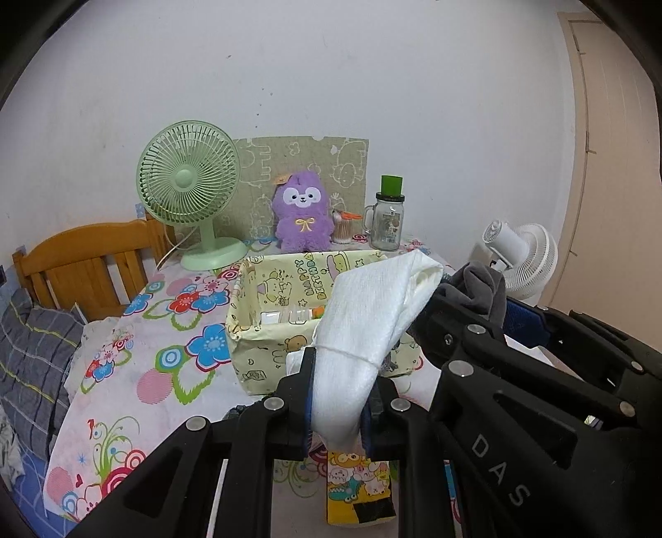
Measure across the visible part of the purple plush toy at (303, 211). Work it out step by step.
True span ≈ 12.7 cm
Endpoints: (276, 215), (328, 208)
Span in the image = √((328 - 276)² + (215 - 208)²) = 52 px
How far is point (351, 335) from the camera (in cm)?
9.0
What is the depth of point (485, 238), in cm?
72.0
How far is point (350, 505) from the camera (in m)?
0.14
